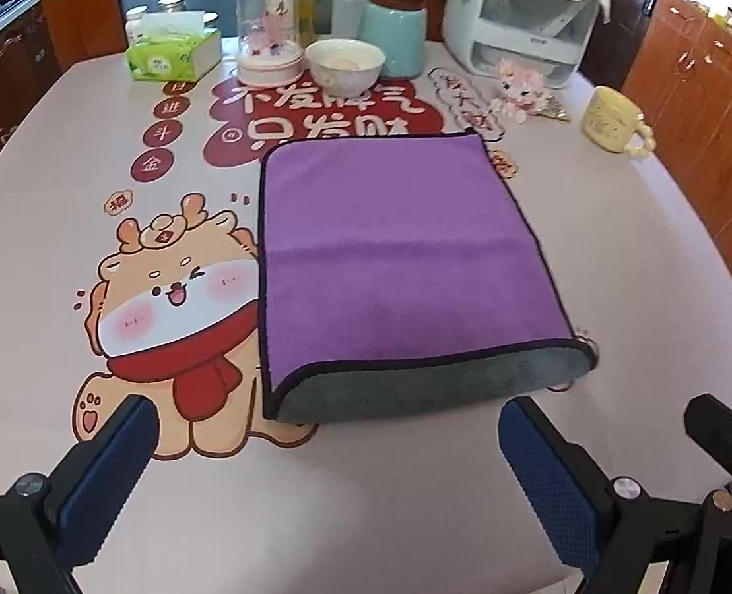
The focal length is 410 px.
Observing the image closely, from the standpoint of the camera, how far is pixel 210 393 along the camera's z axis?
29.3cm

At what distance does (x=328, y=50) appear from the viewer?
1.702ft

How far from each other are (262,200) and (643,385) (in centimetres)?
44.6

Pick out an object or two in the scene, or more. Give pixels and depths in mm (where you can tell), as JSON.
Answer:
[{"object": "pink table", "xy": [360, 498], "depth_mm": 268}, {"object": "purple towel", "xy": [393, 260], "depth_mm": 378}, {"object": "tissue box", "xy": [172, 56], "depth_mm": 486}, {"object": "yellow mug", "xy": [614, 122], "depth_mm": 523}, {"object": "glass dome", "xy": [269, 29]}, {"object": "white appliance", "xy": [519, 16], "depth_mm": 537}]

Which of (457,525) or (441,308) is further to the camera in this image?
(441,308)

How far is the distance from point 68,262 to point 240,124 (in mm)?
278

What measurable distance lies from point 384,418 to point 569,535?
238mm

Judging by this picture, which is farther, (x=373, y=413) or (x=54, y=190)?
(x=54, y=190)

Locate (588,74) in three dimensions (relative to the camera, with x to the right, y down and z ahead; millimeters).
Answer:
(1883, -1785, 2600)

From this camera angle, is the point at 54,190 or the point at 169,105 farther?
the point at 169,105

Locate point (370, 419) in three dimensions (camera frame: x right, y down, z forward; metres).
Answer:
(0.005, 0.093, 0.300)

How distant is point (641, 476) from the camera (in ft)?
0.961

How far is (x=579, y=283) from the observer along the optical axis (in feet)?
1.321

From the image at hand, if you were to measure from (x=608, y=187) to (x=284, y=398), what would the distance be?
1.762 ft

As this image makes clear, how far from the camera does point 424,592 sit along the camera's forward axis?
234mm

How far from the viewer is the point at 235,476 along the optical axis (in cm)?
26.2

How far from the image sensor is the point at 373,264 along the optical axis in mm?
373

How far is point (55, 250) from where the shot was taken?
0.339 meters
